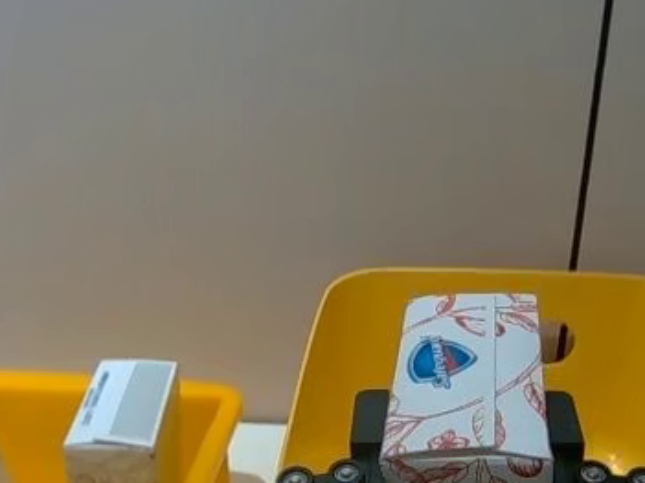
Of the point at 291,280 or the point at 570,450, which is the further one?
the point at 291,280

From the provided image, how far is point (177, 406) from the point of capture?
0.34 meters

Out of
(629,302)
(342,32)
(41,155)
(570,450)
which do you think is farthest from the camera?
(41,155)

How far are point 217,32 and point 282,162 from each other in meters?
0.07

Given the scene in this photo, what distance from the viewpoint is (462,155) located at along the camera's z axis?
0.38m

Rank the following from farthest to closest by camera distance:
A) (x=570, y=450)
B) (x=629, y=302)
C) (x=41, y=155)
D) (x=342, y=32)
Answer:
1. (x=41, y=155)
2. (x=629, y=302)
3. (x=342, y=32)
4. (x=570, y=450)

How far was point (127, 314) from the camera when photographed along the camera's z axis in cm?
45.0

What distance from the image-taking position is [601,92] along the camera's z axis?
355 mm

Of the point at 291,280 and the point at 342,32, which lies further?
the point at 291,280

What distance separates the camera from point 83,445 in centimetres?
29.1

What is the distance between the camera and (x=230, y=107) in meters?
0.39

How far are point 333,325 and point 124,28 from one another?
18.2 cm

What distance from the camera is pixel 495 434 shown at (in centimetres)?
14.6

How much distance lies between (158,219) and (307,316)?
3.96 inches

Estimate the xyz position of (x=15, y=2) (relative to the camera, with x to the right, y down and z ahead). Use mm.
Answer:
(-149, -117, 382)

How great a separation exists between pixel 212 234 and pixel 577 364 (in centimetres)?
22.3

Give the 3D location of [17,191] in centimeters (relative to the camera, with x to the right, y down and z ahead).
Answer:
(-16.7, -2.7, 42.6)

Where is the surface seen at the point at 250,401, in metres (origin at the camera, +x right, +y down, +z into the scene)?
(-0.044, 0.102, 0.464)

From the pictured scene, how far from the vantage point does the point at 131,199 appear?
417 mm

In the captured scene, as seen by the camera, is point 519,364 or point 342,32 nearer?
point 519,364

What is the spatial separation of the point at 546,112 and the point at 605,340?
0.446ft

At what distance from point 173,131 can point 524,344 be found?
27.7 centimetres

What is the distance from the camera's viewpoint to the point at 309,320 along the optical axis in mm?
434
